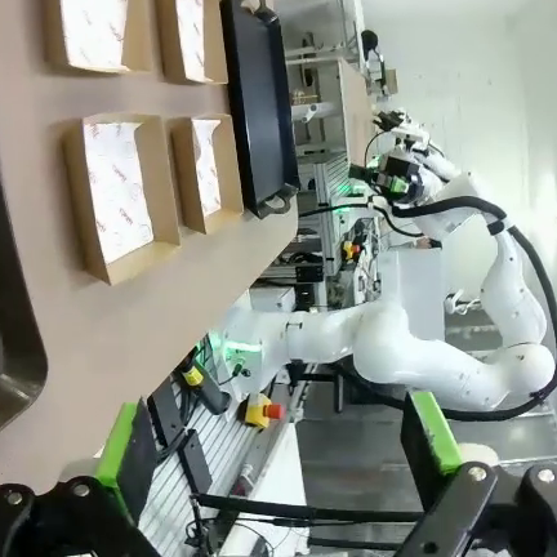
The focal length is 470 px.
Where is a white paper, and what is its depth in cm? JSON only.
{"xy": [112, 157], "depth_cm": 42.3}
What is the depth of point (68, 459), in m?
0.337
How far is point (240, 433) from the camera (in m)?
1.073
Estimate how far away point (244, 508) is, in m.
0.660
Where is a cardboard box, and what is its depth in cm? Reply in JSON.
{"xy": [186, 151], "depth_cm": 53.3}
